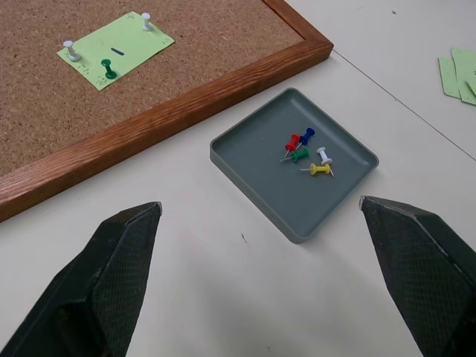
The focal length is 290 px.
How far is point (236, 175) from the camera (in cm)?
19.5
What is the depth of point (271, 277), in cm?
18.5
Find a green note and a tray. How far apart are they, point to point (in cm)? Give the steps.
Green note: pixel (114, 50), depth ≈ 22.7 cm
Tray: pixel (246, 156), depth ≈ 21.4 cm
Offset across the image ≈ 13.3 cm
Depth offset = 22.7 - 21.4 = 1.3 cm
Total distance = √(offset across the image² + depth offset²) = √(13.3² + 1.3²) = 13.4 cm
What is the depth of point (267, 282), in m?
0.18
